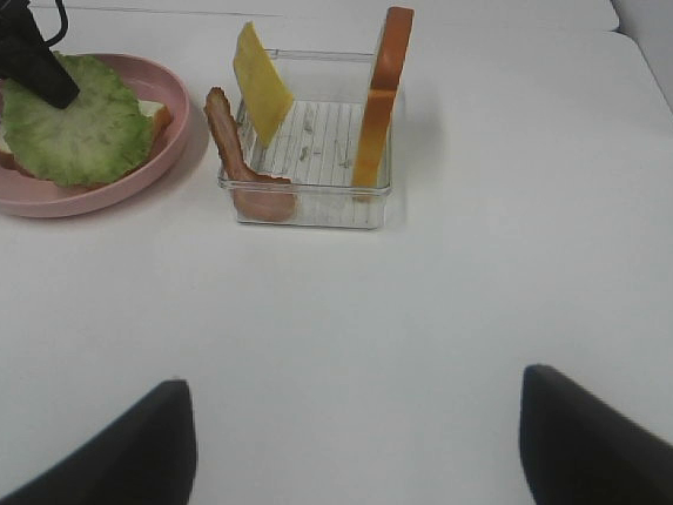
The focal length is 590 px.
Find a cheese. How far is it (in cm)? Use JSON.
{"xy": [267, 96], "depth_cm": 53.9}
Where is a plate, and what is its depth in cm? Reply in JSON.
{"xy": [11, 193], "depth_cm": 49.0}
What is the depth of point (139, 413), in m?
0.099
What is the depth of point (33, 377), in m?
0.389
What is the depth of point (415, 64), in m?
0.629
